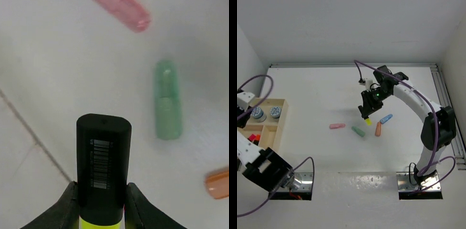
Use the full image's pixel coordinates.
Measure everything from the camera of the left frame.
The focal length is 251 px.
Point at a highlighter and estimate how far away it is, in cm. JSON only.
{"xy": [102, 167], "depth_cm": 11.8}
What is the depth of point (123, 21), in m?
0.262
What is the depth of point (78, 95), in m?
0.341
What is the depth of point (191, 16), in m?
0.232
